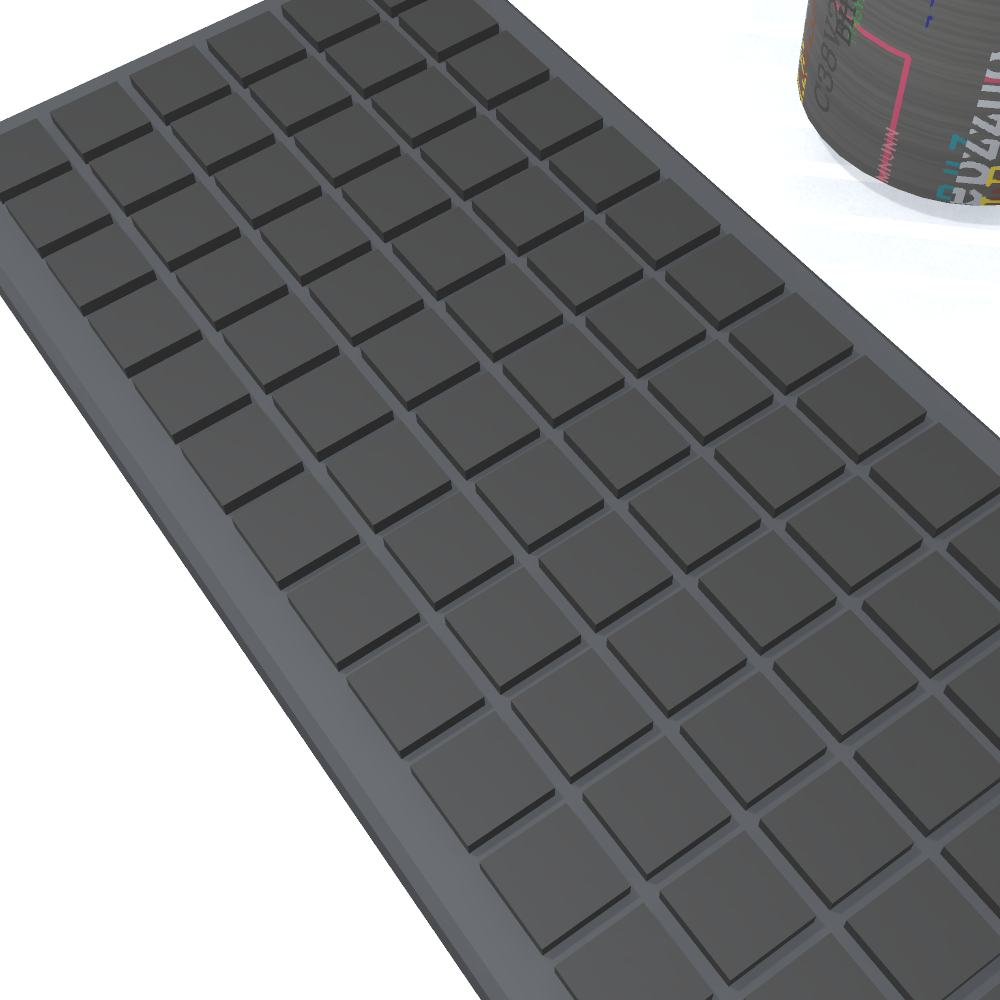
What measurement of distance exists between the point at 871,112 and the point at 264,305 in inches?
5.00

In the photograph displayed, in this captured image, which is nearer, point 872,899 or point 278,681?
point 872,899

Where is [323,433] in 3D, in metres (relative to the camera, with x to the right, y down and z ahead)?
(-0.032, -0.012, 0.270)

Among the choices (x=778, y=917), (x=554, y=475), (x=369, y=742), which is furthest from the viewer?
(x=554, y=475)

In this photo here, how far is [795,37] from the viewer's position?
0.35 meters

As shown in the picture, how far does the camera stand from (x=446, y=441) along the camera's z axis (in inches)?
10.53

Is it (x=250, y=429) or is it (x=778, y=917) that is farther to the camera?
(x=250, y=429)

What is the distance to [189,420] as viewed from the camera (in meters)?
0.27

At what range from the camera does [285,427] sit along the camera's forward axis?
0.901 feet

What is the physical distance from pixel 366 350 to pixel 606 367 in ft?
0.15

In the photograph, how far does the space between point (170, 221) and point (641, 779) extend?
0.15 metres

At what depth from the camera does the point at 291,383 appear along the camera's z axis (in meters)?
0.28

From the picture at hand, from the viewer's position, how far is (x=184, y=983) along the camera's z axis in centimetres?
23.3

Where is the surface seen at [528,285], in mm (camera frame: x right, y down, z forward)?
(5, -41, 287)

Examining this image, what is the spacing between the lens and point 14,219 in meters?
0.31

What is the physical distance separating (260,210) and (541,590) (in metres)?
0.10

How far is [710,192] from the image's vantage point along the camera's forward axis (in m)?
0.30
